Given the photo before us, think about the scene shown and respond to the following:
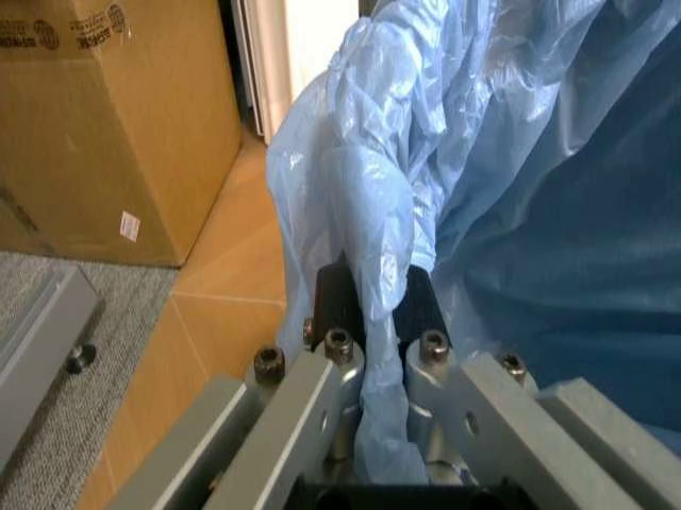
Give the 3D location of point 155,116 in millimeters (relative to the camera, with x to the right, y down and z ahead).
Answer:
(-281, -163, 529)

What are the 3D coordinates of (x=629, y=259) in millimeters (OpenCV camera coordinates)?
(166, 1, 196)

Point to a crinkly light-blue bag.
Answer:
(426, 159)

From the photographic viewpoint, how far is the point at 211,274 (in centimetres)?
62.4

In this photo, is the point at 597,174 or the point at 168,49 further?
the point at 168,49

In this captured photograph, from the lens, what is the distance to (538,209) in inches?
8.57

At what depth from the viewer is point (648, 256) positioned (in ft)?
0.62

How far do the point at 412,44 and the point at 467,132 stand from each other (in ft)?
0.18

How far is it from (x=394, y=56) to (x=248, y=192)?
2.202 ft

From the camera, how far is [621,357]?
0.706 feet

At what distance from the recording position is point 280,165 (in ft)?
0.42

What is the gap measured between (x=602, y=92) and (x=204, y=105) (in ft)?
2.12

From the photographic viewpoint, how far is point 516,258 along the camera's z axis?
0.24 meters

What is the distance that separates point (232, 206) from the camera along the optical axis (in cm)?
72.4

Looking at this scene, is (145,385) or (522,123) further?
(145,385)

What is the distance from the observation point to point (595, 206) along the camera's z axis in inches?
7.77

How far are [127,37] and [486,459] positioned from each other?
1.841 ft

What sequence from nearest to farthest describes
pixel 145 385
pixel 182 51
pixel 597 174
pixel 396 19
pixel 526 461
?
pixel 526 461 < pixel 396 19 < pixel 597 174 < pixel 145 385 < pixel 182 51
